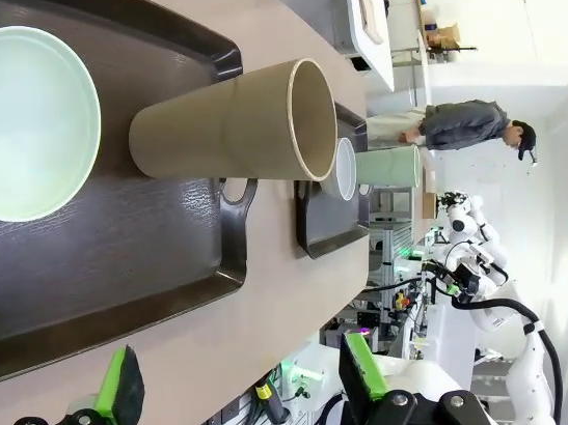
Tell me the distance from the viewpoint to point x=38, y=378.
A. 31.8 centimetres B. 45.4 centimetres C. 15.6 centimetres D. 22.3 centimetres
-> D.
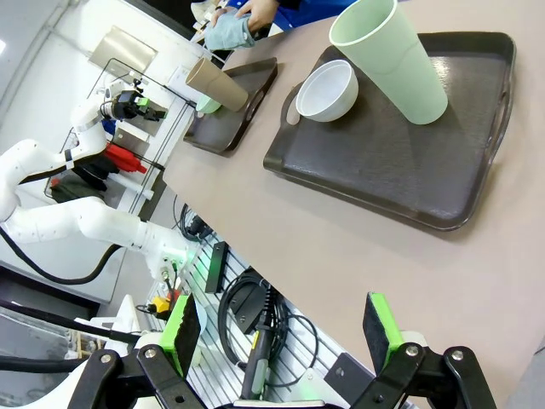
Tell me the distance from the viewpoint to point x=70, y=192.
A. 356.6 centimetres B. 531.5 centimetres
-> A.
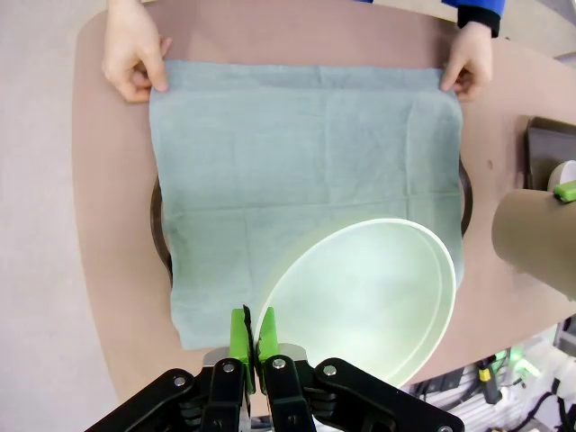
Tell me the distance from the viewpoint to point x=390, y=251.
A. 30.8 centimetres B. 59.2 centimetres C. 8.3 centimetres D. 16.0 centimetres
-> D.
